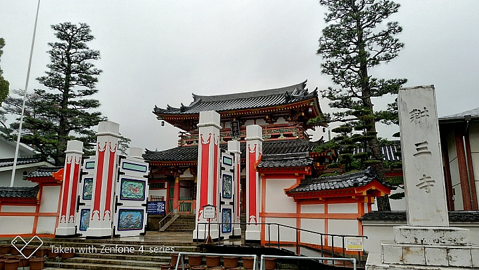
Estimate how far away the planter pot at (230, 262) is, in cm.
781.6
